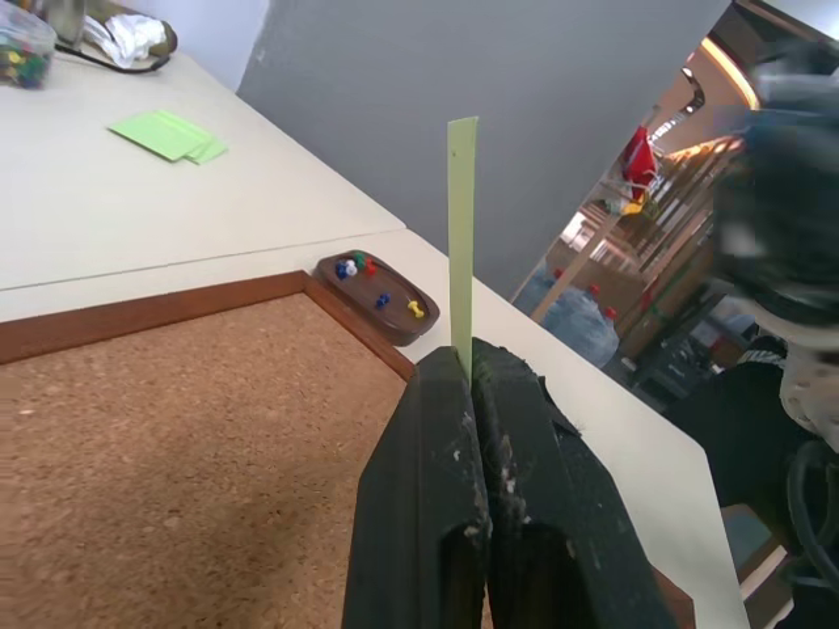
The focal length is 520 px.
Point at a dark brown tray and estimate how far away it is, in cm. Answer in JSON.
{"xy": [361, 308], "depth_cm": 36.0}
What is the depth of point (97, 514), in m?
0.150
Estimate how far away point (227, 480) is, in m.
0.183
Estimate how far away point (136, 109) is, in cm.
46.1
